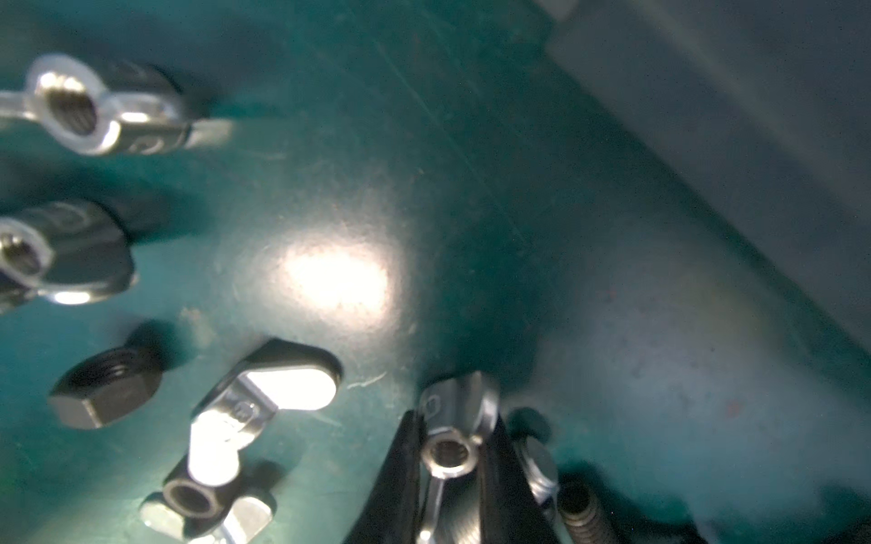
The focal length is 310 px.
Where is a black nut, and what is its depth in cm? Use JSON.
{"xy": [113, 382], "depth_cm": 8.9}
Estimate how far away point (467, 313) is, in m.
0.09
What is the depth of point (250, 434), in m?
0.09
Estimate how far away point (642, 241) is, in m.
0.07
